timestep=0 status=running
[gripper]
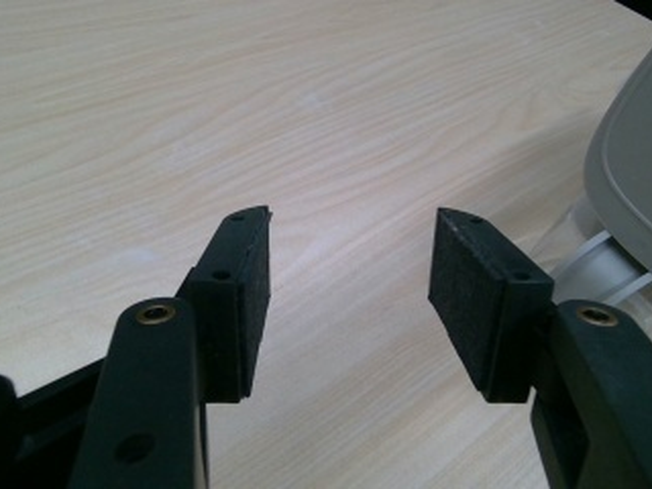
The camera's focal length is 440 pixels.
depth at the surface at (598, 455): 5.7 cm
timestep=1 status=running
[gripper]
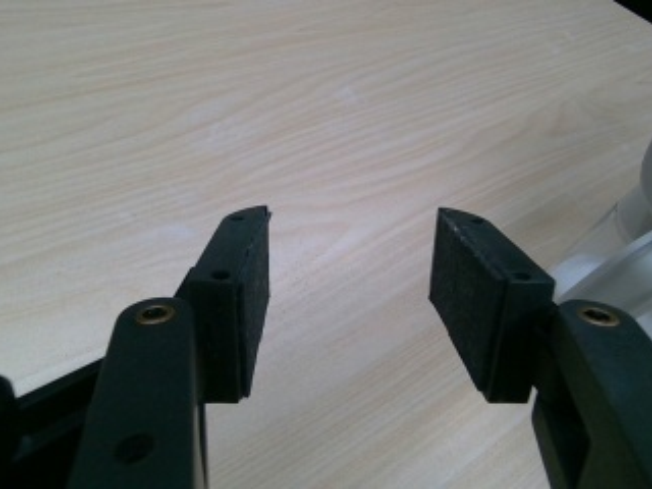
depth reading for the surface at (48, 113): 26.7 cm
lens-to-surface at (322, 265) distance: 23.7 cm
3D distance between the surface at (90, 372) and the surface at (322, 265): 17.0 cm
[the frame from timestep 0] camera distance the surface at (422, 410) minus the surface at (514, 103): -15.8 cm
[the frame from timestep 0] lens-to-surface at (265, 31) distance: 37.6 cm
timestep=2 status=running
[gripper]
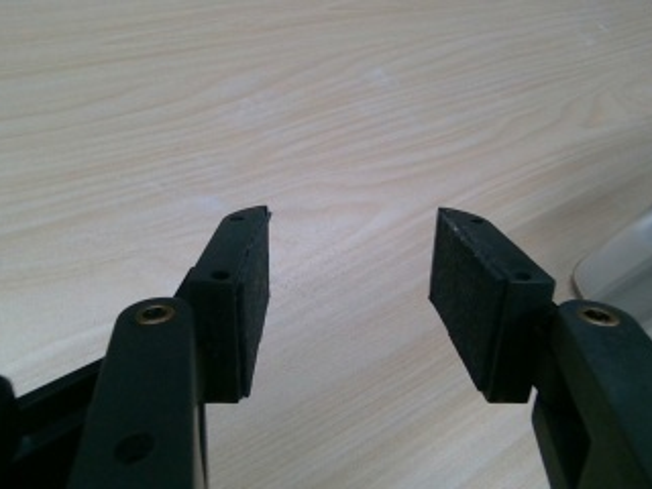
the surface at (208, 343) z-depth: 8.1 cm
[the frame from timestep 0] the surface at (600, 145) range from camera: 14.5 cm
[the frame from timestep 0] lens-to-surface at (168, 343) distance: 6.7 cm
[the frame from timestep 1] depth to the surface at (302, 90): 32.3 cm
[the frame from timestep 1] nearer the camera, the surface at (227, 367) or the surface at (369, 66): The surface at (227, 367)
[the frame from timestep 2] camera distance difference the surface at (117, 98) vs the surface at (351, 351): 6.1 cm
